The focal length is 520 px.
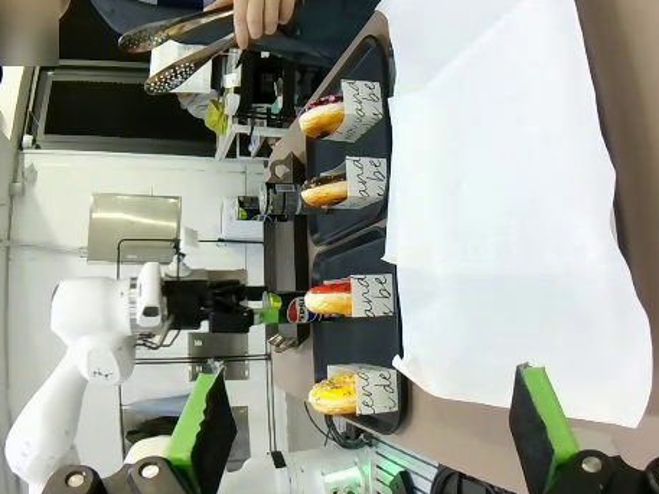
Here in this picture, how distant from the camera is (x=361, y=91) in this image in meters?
0.654

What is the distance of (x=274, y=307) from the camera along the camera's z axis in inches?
31.16

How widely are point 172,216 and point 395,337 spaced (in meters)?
3.838

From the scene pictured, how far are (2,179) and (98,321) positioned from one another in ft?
12.091

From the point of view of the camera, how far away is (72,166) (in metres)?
3.951

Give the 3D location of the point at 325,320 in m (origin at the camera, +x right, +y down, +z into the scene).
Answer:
(-0.008, 0.122, 0.860)

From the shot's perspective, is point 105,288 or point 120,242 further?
point 120,242

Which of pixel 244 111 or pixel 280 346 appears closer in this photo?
pixel 280 346

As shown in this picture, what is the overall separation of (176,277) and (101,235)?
3628mm

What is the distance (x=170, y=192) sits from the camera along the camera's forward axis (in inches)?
165.88

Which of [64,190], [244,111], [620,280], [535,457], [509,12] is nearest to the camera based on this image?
[535,457]

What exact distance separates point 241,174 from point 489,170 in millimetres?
4126

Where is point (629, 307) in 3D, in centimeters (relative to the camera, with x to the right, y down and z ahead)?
(17.7, 3.7, 27.3)

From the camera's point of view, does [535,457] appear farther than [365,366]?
No

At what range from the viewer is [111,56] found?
402.7 centimetres

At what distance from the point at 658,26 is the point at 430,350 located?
1.145ft

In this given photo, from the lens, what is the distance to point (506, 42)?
1.324ft

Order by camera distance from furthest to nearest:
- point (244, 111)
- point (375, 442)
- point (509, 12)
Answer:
1. point (244, 111)
2. point (375, 442)
3. point (509, 12)

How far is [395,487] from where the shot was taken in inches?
36.39

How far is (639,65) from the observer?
291 millimetres

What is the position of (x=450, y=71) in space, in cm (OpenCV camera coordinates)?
(11.6, -17.0, 47.5)

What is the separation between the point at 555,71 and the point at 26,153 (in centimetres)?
444.7

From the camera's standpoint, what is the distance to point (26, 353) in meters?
3.621
